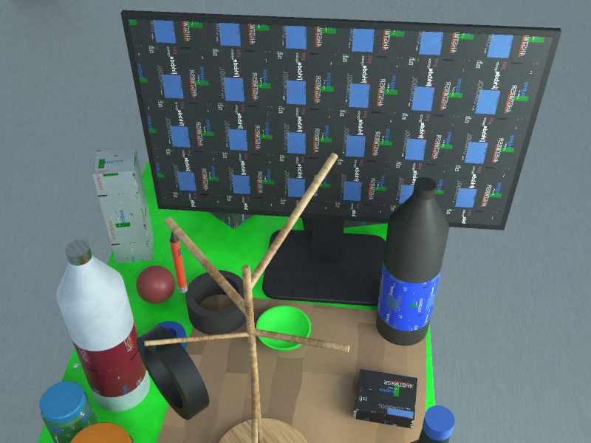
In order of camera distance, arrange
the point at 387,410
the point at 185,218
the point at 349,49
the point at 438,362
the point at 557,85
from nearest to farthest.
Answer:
the point at 349,49 < the point at 387,410 < the point at 185,218 < the point at 438,362 < the point at 557,85

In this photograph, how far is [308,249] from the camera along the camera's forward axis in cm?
127.1

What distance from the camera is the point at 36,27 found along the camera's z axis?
3.390 m

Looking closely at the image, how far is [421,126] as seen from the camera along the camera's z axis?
101.3 cm

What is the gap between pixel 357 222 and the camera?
1321mm

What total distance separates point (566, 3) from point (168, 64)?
316.5 centimetres

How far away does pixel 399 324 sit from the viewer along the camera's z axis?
108.7 cm

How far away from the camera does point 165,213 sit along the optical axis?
4.454 ft

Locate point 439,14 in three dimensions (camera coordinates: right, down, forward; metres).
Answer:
(0.731, -1.054, 3.477)

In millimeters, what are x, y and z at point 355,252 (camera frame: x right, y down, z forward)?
(111, 58, 1264)

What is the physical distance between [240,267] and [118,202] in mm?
248

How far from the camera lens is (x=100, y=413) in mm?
1036

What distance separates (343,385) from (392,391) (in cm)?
8.3

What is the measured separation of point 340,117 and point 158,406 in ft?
1.702

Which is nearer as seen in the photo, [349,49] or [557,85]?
[349,49]

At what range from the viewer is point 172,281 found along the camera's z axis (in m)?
1.167

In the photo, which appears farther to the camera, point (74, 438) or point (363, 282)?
point (363, 282)
